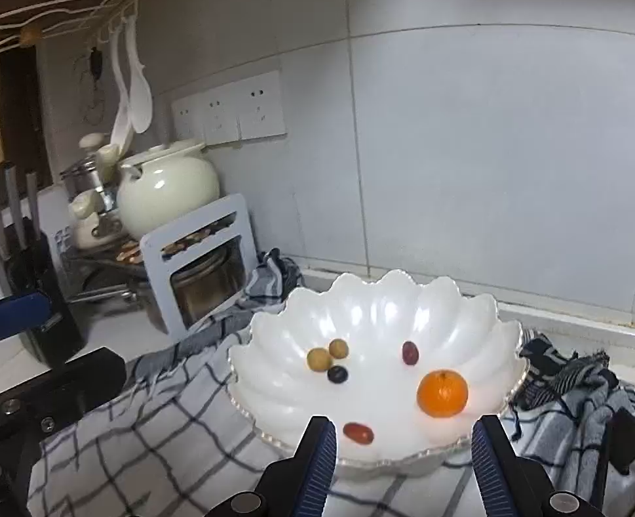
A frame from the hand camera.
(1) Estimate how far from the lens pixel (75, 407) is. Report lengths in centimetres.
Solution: 10.5 cm.
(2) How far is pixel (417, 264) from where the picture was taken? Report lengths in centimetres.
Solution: 48.7 cm.
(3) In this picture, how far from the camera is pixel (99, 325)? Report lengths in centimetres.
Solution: 65.8 cm.
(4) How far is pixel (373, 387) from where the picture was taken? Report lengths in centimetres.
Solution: 39.2 cm.
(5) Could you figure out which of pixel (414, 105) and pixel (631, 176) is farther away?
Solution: Pixel (414, 105).
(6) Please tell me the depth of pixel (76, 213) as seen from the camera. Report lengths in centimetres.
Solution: 45.9 cm.
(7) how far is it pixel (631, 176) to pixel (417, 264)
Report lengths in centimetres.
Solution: 27.3 cm.
